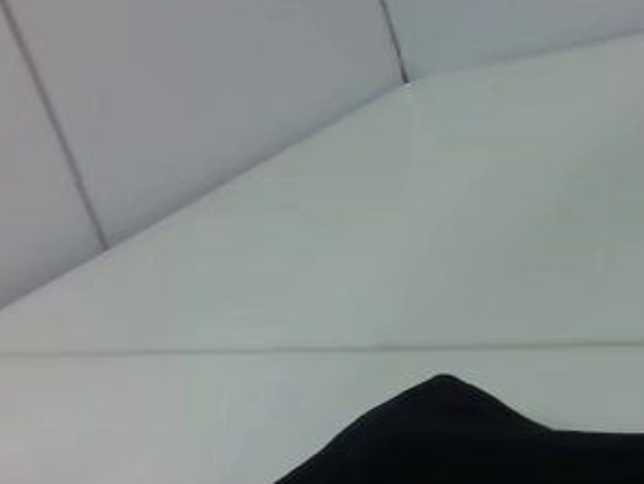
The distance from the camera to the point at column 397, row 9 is 127 cm.
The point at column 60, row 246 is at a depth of 102 cm.
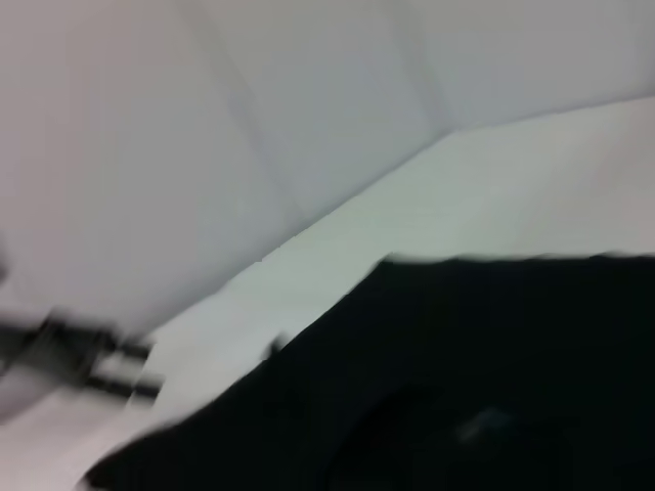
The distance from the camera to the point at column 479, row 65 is 109 cm.
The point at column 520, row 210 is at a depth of 73 cm.
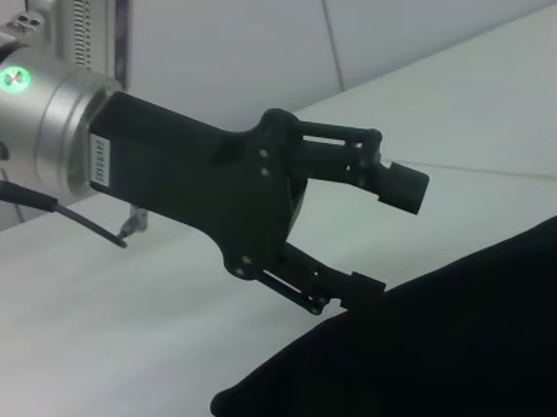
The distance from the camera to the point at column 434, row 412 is 35 cm.
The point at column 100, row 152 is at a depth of 37 cm.
